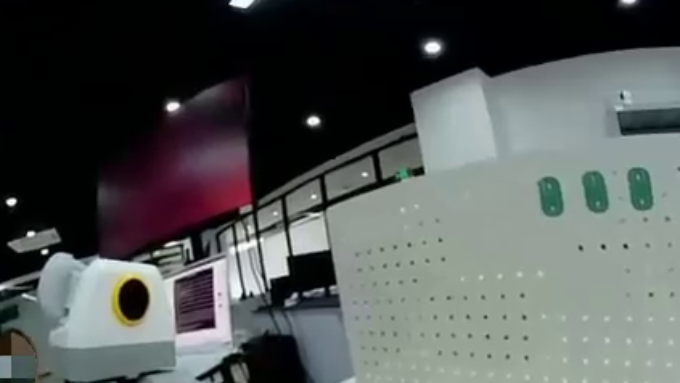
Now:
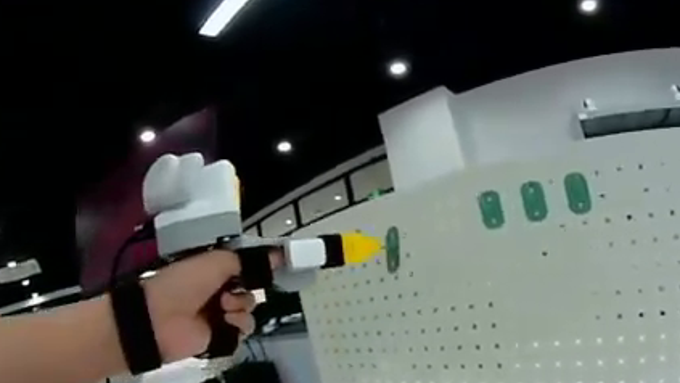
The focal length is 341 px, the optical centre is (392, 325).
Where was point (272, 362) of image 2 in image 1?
[294, 337]
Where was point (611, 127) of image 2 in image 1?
[646, 123]
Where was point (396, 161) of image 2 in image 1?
[427, 141]
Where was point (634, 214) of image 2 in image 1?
[672, 217]
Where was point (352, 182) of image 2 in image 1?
[381, 160]
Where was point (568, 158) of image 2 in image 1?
[604, 154]
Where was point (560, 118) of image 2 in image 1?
[594, 109]
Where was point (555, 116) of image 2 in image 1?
[589, 107]
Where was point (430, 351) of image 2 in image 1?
[459, 339]
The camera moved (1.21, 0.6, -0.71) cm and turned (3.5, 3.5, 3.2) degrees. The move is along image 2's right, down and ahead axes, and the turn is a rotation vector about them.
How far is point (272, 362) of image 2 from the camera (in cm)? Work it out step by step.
In image 1: (294, 337)
Lens distortion: small
Without the rotation = (294, 337) rotated by (-3.5, -3.5, -3.2) degrees = (272, 365)
Shift in y = 365 - 362 = 3 px, too small to triangulate
Depth ≈ 259.8 cm
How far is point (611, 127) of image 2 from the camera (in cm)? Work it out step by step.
In image 1: (646, 123)
Lens distortion: too large to triangulate
Depth ≈ 167.6 cm
